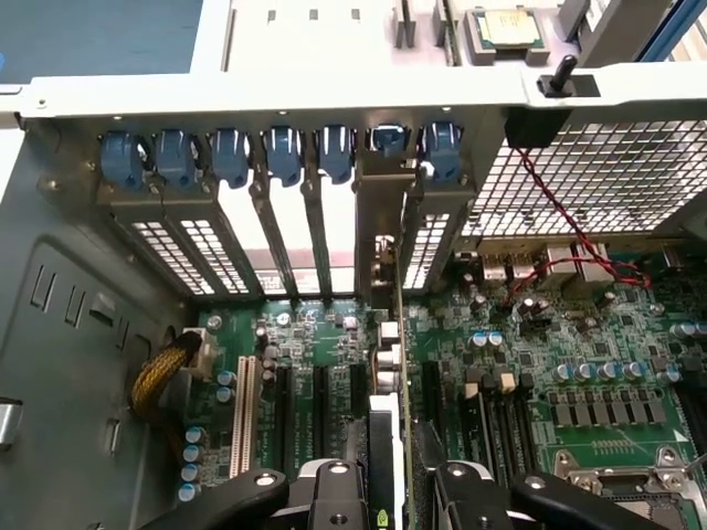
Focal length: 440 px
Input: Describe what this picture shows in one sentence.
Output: A gripper is holding a card upright over the green motherboard of an open computer case, near a row of expansion slots with blue clips.
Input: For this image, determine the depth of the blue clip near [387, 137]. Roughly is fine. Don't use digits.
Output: seventeen centimetres
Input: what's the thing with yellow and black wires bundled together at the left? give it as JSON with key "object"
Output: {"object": "power cable"}
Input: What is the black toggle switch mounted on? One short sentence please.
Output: It's mounted on the top edge of the metal chassis, towards the right.
